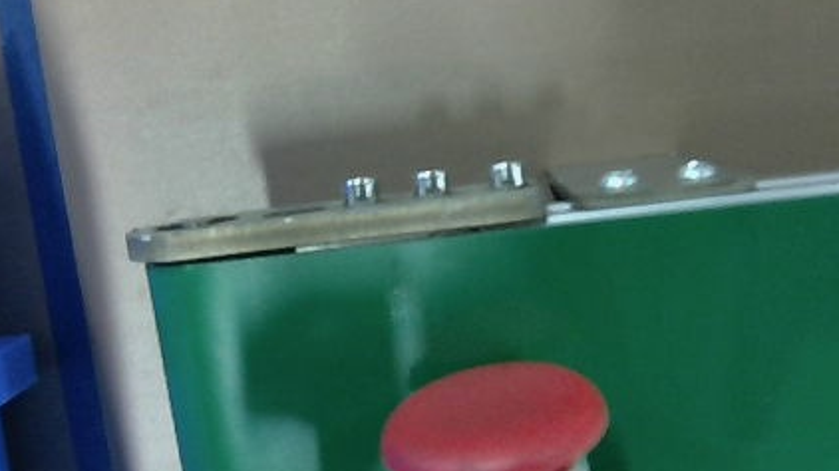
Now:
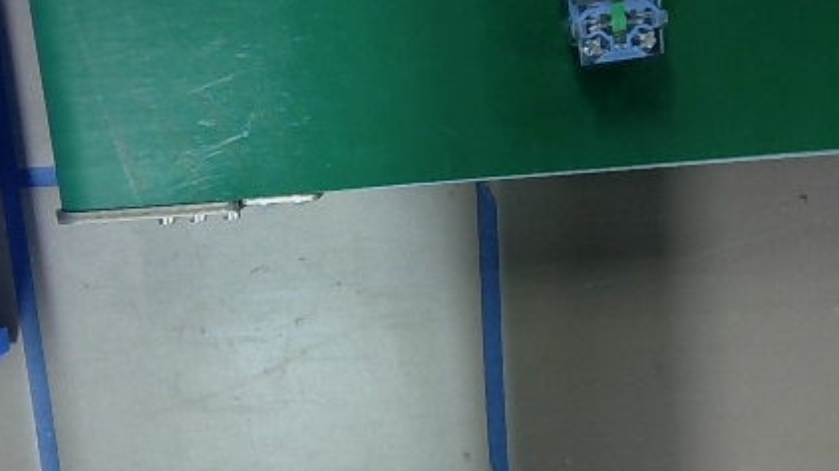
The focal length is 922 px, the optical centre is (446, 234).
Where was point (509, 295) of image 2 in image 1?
out of view
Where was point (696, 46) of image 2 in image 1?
out of view
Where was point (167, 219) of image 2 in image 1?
out of view
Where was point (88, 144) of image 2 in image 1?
out of view
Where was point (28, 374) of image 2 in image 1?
out of view
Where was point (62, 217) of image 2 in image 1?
out of view
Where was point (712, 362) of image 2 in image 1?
out of view
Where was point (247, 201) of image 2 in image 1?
out of view
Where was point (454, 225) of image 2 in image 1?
out of view
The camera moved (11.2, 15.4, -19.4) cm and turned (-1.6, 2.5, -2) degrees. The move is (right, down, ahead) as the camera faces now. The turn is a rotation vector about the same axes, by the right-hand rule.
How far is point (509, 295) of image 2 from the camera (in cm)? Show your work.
In image 1: out of view, so can't triangulate
Depth ≈ 47.5 cm
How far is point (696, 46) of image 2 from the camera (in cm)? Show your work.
In image 1: out of view, so can't triangulate
Depth ≈ 38.5 cm
